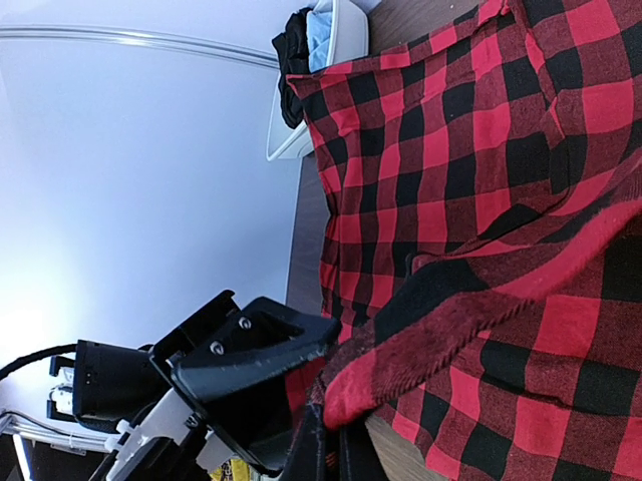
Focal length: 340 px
point (x=343, y=295) distance from viewpoint	48 cm
farther target (point (x=191, y=150), point (x=364, y=357))	point (x=191, y=150)
point (x=149, y=89) distance to camera	68 cm
range to point (x=281, y=440)	14 cm
point (x=553, y=74) z-depth	19 cm
